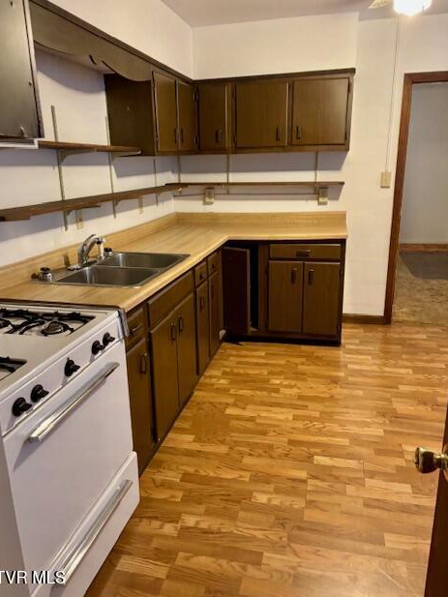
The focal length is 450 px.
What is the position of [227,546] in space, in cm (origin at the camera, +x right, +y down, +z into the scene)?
(2, 98, 178)

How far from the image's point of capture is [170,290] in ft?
7.65

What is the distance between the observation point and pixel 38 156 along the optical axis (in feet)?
7.09

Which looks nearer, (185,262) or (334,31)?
(185,262)

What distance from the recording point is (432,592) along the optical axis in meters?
0.96

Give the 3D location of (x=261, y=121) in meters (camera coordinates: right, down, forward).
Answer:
(0.30, -1.40, 3.53)

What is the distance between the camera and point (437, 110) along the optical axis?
22.0 feet

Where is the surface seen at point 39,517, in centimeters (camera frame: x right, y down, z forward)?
(-52, 61, 126)

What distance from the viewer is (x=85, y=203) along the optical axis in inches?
88.1

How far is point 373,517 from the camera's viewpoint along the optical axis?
6.25ft

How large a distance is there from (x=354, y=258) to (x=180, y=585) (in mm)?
3100

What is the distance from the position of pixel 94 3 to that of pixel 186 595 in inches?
108

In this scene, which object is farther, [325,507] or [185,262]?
[185,262]

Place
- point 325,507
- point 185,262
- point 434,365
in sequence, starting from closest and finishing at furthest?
point 325,507
point 185,262
point 434,365

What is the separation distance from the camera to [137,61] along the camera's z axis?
262cm

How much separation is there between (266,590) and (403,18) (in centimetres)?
389

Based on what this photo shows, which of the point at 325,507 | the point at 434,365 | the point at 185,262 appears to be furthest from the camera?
the point at 434,365

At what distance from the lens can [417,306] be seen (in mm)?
4519

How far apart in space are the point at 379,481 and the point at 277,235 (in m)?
1.88

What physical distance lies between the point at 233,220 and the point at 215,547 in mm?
2858

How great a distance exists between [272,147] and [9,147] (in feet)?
8.01

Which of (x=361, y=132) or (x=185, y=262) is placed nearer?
(x=185, y=262)

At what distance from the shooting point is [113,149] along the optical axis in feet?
7.86
